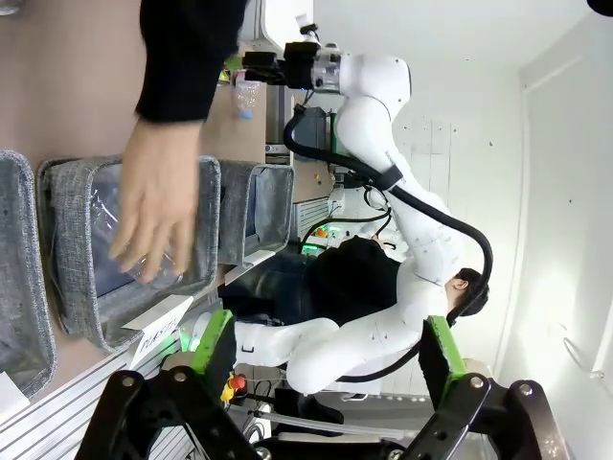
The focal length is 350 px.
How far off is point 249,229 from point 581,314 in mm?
2184

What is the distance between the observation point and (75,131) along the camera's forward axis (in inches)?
14.39

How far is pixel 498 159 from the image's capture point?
2.78 metres

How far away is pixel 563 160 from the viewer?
204.8cm

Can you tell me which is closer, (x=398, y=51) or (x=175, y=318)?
(x=175, y=318)

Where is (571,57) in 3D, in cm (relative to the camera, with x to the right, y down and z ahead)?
(191.7, -128.2, 173.8)

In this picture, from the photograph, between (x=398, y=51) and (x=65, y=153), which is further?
(x=398, y=51)

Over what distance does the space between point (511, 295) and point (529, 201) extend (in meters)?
0.89

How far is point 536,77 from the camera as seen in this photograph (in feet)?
7.63

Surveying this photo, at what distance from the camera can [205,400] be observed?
0.288ft

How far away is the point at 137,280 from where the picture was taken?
1.654ft

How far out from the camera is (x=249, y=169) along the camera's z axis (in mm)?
675

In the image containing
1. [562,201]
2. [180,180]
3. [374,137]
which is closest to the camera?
[180,180]

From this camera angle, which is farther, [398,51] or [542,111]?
[398,51]

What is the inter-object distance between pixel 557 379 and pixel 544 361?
0.815 feet

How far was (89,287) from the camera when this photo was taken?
12.33 inches

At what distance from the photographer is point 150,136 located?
0.956 ft

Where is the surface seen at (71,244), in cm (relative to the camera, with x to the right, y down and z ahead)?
(-24.9, 1.0, 30.9)

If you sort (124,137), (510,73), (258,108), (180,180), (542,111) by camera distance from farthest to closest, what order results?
(510,73) > (542,111) > (258,108) > (124,137) > (180,180)

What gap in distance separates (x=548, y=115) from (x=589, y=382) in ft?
6.72

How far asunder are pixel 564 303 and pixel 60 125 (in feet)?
9.06

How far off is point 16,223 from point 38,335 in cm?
11.6

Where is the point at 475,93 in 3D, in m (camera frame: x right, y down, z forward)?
(1.551, -1.299, 2.746)
